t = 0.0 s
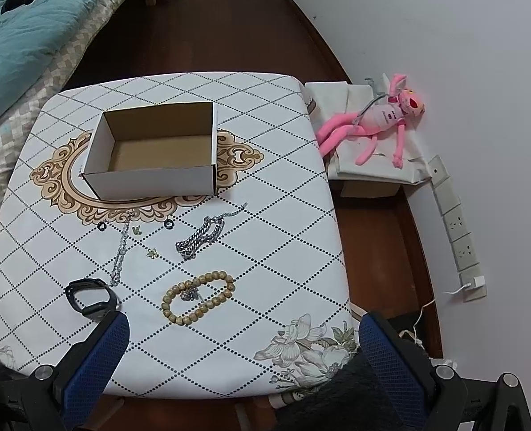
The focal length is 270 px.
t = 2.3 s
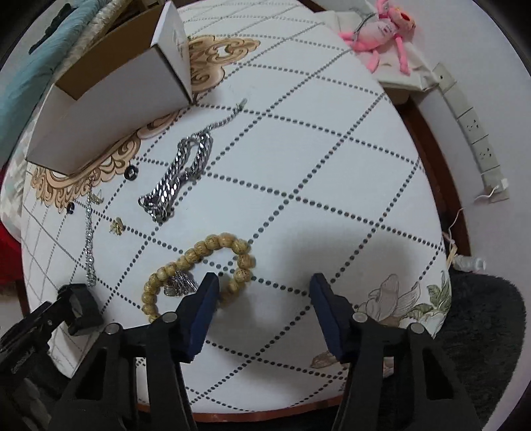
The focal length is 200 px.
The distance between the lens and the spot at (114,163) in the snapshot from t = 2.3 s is 14.6 centimeters.
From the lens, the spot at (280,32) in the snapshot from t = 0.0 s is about 150.5 centimeters away.
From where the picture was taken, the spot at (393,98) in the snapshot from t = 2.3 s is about 46.3 centimeters away.
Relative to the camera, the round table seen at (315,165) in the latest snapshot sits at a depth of 13.2 centimeters.
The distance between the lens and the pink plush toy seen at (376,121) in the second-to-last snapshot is 81.6 centimeters.
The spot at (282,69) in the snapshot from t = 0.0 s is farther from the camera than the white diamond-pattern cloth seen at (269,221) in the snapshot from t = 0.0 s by 91.3 centimeters.
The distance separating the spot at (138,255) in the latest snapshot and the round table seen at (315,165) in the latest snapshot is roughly 14.6 centimeters.
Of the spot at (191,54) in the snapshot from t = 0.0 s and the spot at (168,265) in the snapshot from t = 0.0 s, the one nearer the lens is the spot at (168,265) in the snapshot from t = 0.0 s.
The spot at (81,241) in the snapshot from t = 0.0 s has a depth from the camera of 32.4 centimeters.
